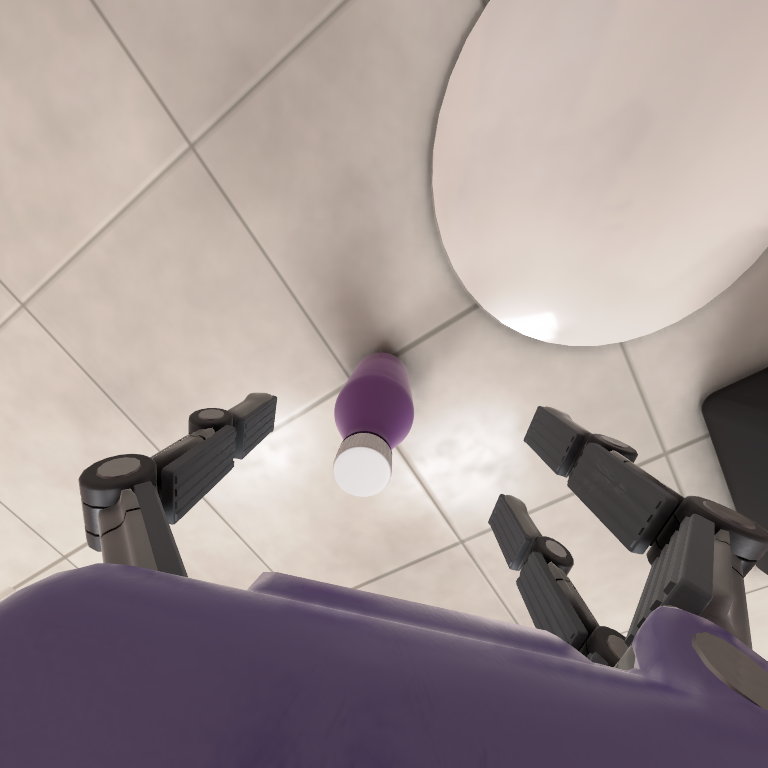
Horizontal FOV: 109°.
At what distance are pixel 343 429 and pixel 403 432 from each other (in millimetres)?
47

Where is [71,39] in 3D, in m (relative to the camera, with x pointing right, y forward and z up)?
(-0.303, 0.261, 0.335)

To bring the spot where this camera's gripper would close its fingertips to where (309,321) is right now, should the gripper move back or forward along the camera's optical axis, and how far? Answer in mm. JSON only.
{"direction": "forward", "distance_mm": 184}

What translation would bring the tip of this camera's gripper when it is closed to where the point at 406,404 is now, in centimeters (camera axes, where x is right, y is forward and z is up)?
(1.3, 7.3, 1.4)

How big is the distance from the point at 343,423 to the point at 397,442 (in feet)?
0.14

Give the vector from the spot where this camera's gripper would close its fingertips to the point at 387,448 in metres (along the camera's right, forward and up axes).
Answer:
(-0.003, 0.016, -0.008)

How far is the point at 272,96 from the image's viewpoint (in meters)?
0.27

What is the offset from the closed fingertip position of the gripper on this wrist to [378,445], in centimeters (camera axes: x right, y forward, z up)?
(-0.9, 1.0, -0.5)

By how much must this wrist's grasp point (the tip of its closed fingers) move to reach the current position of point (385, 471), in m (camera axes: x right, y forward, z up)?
(-0.005, 0.008, -0.019)

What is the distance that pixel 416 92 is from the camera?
0.26m

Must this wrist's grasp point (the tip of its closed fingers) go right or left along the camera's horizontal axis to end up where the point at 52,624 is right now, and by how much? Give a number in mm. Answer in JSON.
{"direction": "left", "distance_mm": 31}

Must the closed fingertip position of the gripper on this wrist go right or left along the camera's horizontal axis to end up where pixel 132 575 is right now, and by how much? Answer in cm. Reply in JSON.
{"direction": "left", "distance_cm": 3.0}

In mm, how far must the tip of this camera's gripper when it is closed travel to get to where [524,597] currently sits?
86

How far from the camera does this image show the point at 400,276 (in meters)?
0.31

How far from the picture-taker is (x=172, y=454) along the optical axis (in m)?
0.08

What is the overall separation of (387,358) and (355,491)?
0.17 m

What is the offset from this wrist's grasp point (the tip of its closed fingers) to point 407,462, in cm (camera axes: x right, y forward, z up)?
(2.7, 23.3, -8.0)

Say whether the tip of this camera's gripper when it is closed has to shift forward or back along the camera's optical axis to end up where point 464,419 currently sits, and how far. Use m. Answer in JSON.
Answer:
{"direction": "forward", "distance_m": 0.211}

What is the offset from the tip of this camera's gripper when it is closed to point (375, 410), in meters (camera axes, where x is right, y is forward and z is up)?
(-0.012, 0.047, 0.011)

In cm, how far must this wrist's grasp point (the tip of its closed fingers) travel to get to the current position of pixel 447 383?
21.4
